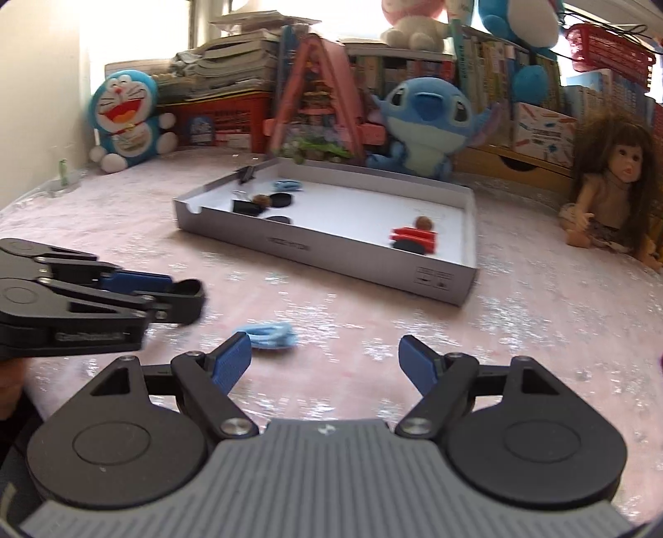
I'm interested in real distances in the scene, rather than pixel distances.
How far from the spot at (187, 347) is the spot at (269, 204)? A rough figure will do. -> around 223 millimetres
The spot at (273, 340) and the spot at (314, 99): distance? A rough figure will do. -> around 437 millimetres
What depth does the camera see the spot at (386, 378) at? A rough figure will do. -> around 170 millimetres
Is the spot at (327, 250) nearer the camera than the spot at (187, 347), or is it the reverse? -> the spot at (187, 347)
Find the distance between the spot at (391, 318) and the spot at (386, 378). A rough figure will do. -> around 54 millimetres
